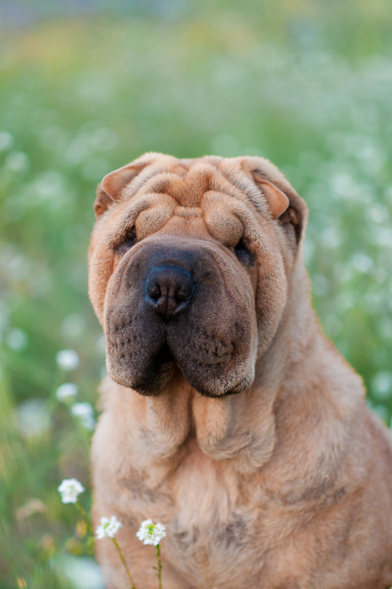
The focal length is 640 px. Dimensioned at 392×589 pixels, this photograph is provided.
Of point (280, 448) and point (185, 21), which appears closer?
point (280, 448)

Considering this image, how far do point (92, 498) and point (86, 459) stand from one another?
111cm

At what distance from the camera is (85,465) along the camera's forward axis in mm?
3467

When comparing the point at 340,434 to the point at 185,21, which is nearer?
the point at 340,434

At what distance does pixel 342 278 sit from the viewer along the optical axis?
13.1 feet

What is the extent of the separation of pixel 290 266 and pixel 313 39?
32.5ft

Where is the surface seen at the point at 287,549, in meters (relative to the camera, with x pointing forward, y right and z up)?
(1.85, 0.27, -0.75)

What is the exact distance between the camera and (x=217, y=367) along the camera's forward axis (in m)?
1.74

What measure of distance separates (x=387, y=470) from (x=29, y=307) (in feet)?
10.1

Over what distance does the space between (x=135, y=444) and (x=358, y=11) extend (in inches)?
426

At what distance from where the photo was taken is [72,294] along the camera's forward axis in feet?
16.6

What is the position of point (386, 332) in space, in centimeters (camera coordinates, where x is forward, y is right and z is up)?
(365, 106, -22)

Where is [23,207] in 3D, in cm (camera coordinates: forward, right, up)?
(520, -140, 70)

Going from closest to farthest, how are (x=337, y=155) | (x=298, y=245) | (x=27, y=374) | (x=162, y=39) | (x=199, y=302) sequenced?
(x=199, y=302) → (x=298, y=245) → (x=27, y=374) → (x=337, y=155) → (x=162, y=39)

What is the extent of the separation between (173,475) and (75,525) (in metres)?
1.15

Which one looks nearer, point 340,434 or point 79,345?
point 340,434

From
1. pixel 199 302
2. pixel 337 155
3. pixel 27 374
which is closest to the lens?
pixel 199 302

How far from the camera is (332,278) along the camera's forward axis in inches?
179

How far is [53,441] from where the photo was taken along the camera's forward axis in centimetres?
360

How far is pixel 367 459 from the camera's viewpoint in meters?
1.99

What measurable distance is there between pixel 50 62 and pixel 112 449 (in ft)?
27.8

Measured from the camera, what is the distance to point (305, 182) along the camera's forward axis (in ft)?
19.7

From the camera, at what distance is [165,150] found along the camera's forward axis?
7378 millimetres
